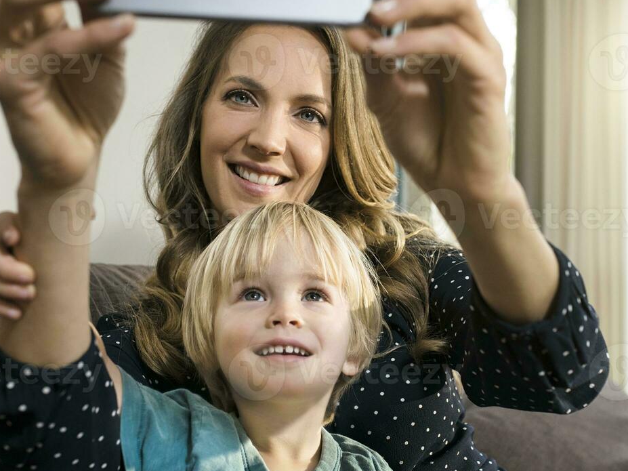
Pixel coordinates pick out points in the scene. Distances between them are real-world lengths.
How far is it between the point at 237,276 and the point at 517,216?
1.08 feet

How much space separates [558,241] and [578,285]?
8.42 feet

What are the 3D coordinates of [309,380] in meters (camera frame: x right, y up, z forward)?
(0.00, -0.15, 0.86)

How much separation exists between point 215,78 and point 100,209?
0.62m

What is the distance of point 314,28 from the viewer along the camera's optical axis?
4.08 ft

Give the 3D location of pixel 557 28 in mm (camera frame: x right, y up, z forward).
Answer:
(959, 815, 3304)

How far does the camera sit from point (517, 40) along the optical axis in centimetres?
339

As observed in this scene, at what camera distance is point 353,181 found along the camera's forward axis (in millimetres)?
1265

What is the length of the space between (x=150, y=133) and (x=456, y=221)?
3.89 feet

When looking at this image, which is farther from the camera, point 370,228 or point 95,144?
point 370,228

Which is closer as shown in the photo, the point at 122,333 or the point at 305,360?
the point at 305,360

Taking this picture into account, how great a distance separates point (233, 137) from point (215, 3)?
0.67 meters

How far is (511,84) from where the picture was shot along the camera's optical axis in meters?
3.51

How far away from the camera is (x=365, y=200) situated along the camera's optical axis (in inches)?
49.1

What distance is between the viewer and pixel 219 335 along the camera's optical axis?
0.88 m

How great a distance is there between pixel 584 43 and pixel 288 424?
2.74 meters

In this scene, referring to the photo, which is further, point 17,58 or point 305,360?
point 305,360

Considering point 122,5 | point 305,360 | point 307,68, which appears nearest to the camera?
point 122,5

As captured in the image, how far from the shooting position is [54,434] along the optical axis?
722mm

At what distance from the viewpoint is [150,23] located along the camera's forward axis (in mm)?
1945

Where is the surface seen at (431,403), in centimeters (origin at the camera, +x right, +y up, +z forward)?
(15, -21, 104)

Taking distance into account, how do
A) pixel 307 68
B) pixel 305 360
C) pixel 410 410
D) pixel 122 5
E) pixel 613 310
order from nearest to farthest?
pixel 122 5 < pixel 305 360 < pixel 410 410 < pixel 307 68 < pixel 613 310

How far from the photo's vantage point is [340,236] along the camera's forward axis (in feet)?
3.20
